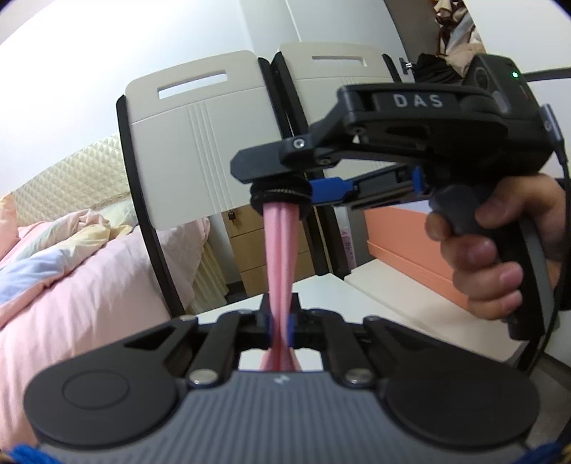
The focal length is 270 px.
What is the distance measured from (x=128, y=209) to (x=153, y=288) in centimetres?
48.8

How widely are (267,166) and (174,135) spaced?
0.438 meters

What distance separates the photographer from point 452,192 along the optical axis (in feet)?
0.425

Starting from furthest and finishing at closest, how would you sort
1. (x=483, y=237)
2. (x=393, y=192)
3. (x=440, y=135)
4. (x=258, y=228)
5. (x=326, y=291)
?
(x=258, y=228) > (x=326, y=291) > (x=393, y=192) > (x=483, y=237) > (x=440, y=135)

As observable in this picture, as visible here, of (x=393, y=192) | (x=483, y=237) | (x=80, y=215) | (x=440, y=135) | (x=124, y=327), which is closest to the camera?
(x=440, y=135)

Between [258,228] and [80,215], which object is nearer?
[80,215]

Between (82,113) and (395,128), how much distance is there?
173.4cm

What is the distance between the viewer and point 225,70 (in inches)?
18.83

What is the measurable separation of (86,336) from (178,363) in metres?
0.287

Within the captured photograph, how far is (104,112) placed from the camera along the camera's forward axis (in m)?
1.131

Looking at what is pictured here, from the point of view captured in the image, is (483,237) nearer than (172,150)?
Yes

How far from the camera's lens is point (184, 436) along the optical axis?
0.039 metres

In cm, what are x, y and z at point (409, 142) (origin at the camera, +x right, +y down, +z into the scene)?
(5.6, -4.3, 10.2)

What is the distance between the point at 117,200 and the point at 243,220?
0.725 meters

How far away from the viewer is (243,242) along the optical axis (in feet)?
3.342

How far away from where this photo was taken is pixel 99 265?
40.2 cm

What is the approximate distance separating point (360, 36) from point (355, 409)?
0.922 m

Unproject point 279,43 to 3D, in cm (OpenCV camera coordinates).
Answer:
(-1.8, -111.7, 120.5)

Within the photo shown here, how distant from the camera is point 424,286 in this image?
397mm

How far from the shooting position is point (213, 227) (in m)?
1.251

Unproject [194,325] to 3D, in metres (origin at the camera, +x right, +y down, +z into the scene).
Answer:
(-0.033, 0.032, 0.093)

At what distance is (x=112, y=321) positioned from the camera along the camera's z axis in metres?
0.315
